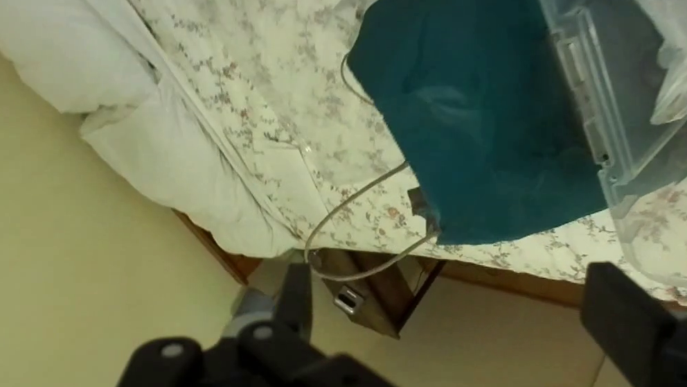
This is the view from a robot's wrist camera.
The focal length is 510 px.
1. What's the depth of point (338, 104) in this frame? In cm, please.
Approx. 99.9cm
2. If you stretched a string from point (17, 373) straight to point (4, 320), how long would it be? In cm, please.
Approx. 17.2cm
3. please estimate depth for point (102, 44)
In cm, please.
Approx. 126.3cm
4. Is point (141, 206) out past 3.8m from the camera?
No
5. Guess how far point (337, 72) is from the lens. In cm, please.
Approx. 93.8cm
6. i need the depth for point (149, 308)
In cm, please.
Approx. 178.6cm
